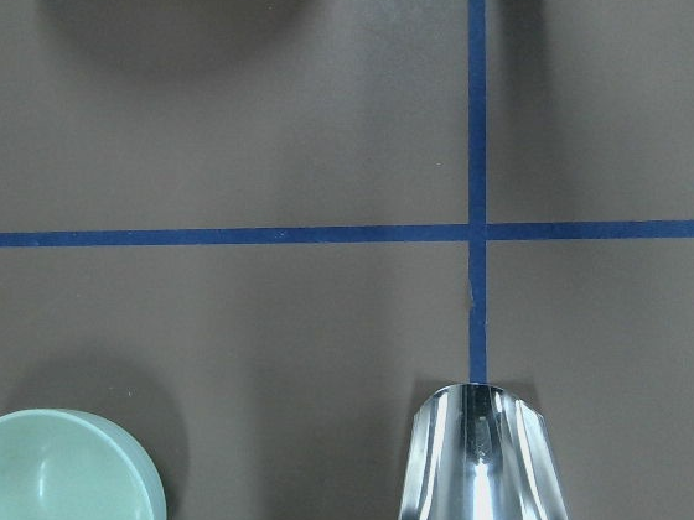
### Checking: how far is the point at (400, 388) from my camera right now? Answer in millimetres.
343

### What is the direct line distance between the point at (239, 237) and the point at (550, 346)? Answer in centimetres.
19.8

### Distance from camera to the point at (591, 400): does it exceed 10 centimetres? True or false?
true

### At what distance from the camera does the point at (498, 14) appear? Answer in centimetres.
34.3

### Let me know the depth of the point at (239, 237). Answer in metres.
0.360

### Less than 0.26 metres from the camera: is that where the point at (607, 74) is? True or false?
false

